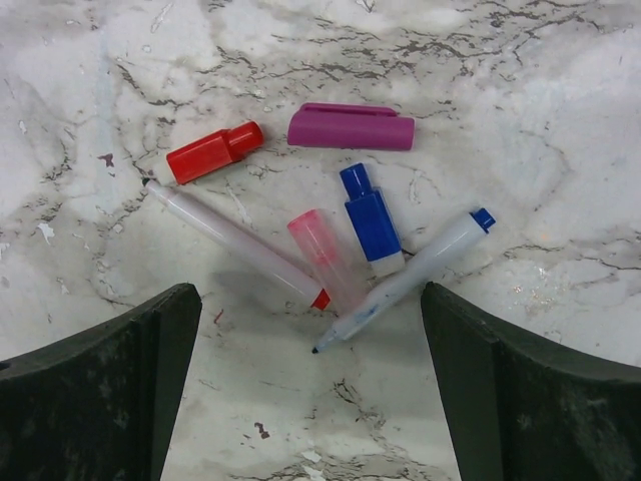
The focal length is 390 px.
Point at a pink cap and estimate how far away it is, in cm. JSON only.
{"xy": [326, 251], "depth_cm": 15.0}
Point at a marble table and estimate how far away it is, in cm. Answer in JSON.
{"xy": [521, 100], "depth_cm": 12.8}
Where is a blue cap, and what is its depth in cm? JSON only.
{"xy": [371, 220], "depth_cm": 13.9}
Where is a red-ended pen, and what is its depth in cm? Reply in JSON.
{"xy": [230, 241], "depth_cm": 15.6}
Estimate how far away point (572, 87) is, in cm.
12.4
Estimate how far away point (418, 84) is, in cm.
13.1
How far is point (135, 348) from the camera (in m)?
0.100
